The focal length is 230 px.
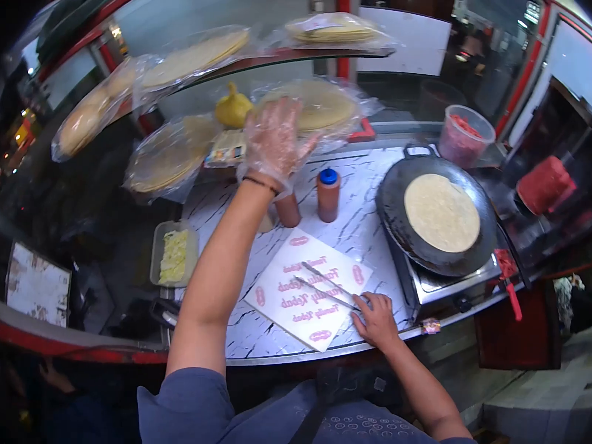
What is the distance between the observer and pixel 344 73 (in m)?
0.54

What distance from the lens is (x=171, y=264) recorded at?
0.61 m

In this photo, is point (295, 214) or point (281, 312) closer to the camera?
point (281, 312)

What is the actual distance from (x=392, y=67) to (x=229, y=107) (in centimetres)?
48.8

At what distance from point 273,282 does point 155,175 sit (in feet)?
1.33

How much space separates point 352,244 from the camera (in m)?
0.62

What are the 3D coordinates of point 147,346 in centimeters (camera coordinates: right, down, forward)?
(-39.8, 31.9, 43.8)

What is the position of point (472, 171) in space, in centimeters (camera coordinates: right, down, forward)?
(65.9, -20.0, 65.1)

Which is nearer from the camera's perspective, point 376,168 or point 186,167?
point 186,167

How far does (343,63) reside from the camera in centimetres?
52.2

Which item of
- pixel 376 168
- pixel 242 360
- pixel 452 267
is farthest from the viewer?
pixel 376 168

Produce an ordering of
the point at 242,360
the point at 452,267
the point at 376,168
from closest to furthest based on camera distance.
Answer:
the point at 452,267 < the point at 242,360 < the point at 376,168

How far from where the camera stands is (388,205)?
48.6 cm

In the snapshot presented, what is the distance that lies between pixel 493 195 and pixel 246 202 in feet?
3.01

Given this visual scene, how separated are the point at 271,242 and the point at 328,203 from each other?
0.651 feet

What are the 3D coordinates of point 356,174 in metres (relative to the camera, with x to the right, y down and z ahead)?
(0.201, -0.159, 0.728)

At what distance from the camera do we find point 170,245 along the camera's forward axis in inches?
25.56

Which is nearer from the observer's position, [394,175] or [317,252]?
[394,175]

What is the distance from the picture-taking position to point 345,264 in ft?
1.94

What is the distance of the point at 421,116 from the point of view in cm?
82.6

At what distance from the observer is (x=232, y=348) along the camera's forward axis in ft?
1.72

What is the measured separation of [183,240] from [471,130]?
1.07 meters

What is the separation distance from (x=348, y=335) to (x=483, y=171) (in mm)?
769
